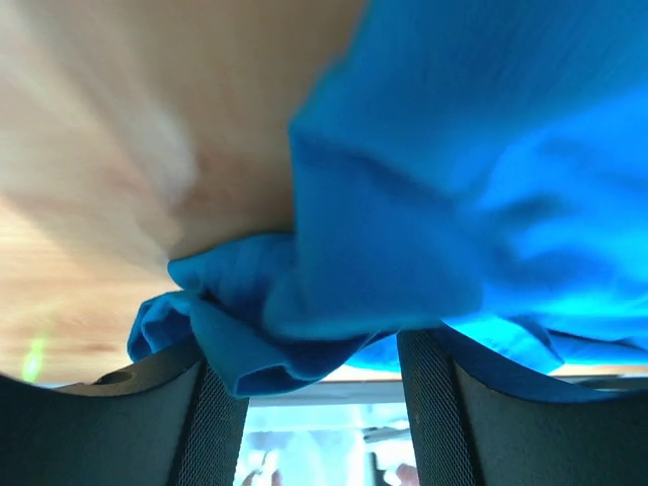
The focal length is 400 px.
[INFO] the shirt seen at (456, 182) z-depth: 0.082 metres.
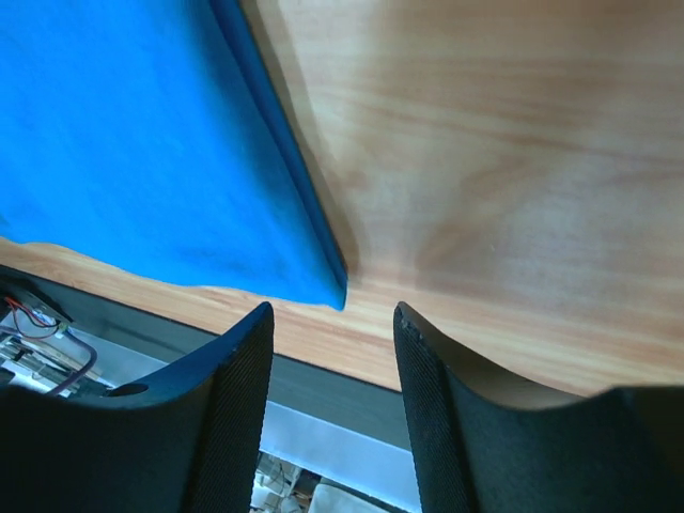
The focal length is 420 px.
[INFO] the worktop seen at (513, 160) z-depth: 0.096 metres.
